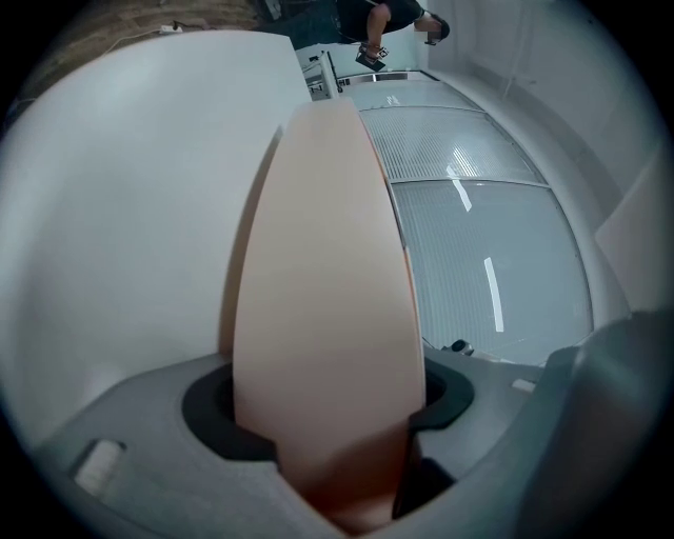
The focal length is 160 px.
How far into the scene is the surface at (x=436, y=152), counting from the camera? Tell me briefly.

Roughly 83.1 cm from the viewpoint.

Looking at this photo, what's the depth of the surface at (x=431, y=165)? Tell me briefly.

About 80.5 cm.

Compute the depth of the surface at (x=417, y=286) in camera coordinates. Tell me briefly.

64.6 cm, roughly.

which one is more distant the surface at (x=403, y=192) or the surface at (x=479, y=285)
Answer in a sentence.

The surface at (x=403, y=192) is further away.

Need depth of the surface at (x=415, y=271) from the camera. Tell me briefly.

66.6 cm or so.

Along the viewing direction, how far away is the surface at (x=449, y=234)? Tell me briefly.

Close to 67.5 cm.

